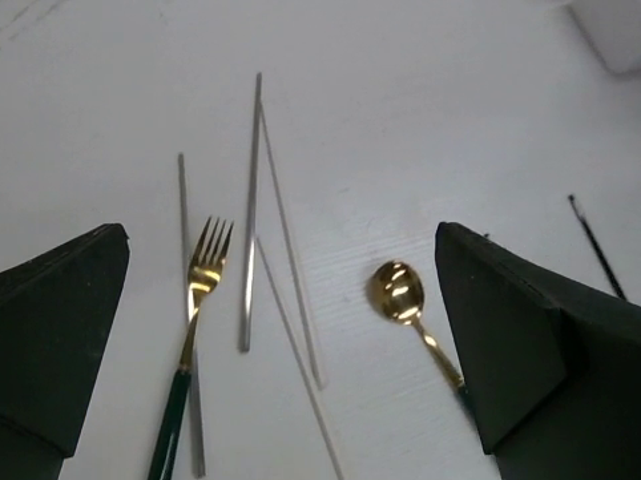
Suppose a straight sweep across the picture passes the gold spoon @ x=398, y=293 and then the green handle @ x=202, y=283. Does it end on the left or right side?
left

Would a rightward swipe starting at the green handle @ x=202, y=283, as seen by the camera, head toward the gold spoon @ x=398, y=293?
yes

